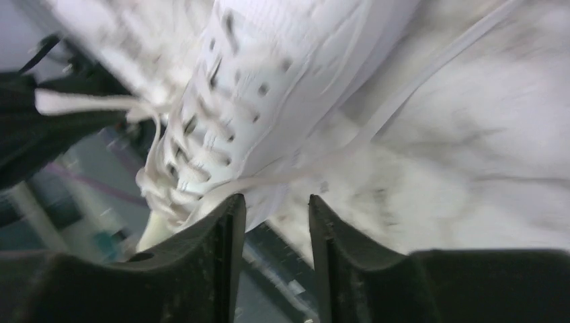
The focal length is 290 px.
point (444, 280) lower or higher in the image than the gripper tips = lower
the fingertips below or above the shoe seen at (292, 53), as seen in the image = below
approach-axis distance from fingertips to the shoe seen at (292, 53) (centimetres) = 2
